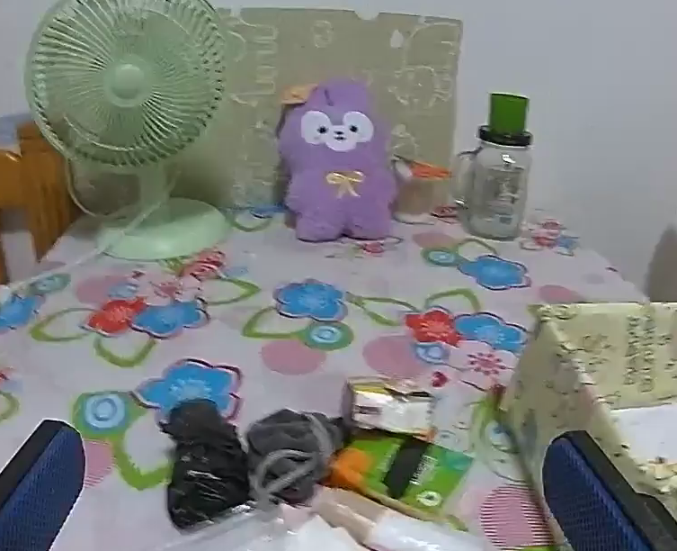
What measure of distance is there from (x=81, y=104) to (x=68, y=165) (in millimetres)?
251

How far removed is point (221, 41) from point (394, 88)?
0.307 metres

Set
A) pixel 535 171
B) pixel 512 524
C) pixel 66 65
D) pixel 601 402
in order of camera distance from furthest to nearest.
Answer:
pixel 535 171 → pixel 66 65 → pixel 512 524 → pixel 601 402

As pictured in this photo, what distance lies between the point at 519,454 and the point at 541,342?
0.082 meters

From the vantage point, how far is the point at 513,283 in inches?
23.26

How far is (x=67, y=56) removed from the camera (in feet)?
1.547

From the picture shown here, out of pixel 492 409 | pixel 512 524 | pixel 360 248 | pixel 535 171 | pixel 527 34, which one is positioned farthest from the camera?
pixel 535 171

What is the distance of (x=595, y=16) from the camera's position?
2.403ft

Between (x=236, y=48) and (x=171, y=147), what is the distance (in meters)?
0.233

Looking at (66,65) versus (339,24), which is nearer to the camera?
(66,65)

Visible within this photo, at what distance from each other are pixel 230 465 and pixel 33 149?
58.6 centimetres

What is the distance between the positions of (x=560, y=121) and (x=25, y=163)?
80.0 centimetres

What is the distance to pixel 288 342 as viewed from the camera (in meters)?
0.468

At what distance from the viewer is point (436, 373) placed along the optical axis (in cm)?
43.0

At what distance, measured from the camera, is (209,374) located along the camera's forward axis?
41.8cm

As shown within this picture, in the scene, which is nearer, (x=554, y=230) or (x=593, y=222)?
(x=554, y=230)

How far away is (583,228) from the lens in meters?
0.879

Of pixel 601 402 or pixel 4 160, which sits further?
pixel 4 160

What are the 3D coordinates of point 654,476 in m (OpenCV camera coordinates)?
(0.136, 0.086, 0.199)

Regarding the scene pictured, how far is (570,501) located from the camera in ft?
0.315

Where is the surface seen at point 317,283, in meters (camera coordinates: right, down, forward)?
(-0.021, 0.008, 0.573)

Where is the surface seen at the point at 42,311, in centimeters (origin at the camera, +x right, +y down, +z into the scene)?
(-28.9, 3.7, 48.7)

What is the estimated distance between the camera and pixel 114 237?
62.7 centimetres
